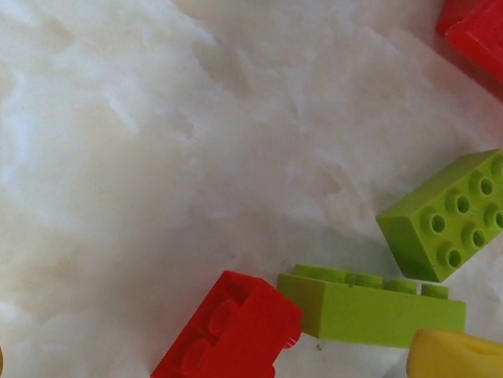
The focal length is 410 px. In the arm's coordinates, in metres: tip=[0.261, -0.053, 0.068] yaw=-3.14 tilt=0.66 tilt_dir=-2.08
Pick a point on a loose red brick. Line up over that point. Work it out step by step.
Loose red brick: pixel (223, 356)
Where the gripper would land: (147, 308)
Error right in the image ~ 0.017 m
Error up in the image ~ -0.011 m
Image right, in the arm's axes = (cos(yaw), sin(yaw)) = (cos(-3.14), sin(-3.14)) = (-1.000, -0.002)
Image up, in the arm's axes = (-sin(yaw), cos(yaw)) = (0.002, -1.000)
Move = error right * image right + error up * image up = 0.017 * (-1.000, -0.002) + (-0.011) * (0.002, -1.000) = (-0.017, 0.011) m
Target = tip + move = (0.261, -0.053) + (-0.017, 0.011) = (0.244, -0.042) m
Length of the move = sqrt((-0.017)**2 + 0.011**2) = 0.02025 m
Lined up already (within 0.02 m)? 0.02025 >= 0.02, so no
